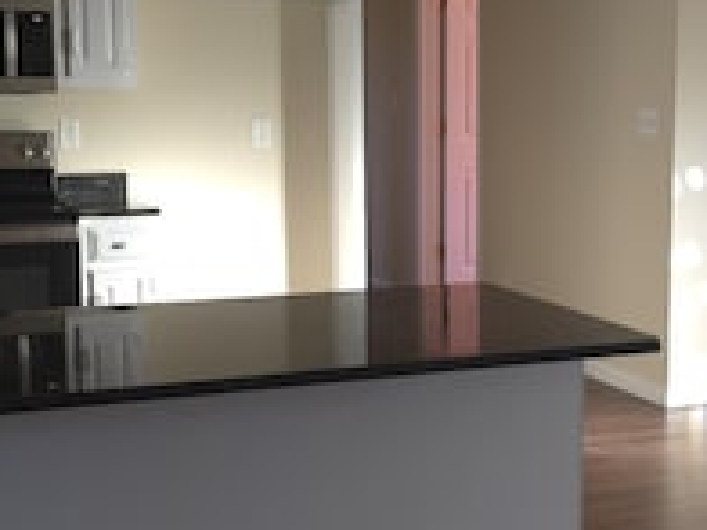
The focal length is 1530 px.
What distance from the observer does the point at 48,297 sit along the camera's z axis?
5.30 meters

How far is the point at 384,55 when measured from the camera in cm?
907

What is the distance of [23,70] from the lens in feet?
18.9

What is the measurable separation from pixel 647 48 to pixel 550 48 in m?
0.86

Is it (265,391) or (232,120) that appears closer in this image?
(265,391)

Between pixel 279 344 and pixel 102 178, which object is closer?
pixel 279 344

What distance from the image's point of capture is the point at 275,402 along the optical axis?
3151mm

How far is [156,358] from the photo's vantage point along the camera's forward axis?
9.64ft

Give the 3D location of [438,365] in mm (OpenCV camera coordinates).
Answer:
(165, 193, 2943)

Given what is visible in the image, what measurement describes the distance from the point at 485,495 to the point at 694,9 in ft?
10.9

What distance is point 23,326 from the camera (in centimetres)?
323

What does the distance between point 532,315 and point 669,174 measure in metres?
2.94

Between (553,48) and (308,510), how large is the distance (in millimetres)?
4280

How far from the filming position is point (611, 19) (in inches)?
259

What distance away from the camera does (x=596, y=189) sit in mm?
6776

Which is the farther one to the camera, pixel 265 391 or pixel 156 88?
pixel 156 88

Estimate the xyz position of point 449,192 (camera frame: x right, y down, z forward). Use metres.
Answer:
(0.55, -0.41, 8.71)

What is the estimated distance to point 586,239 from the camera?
690cm

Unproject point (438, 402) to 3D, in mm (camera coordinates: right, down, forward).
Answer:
(183, 291, 3261)

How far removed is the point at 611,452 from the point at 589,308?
1.41m

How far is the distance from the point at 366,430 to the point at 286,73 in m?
3.48
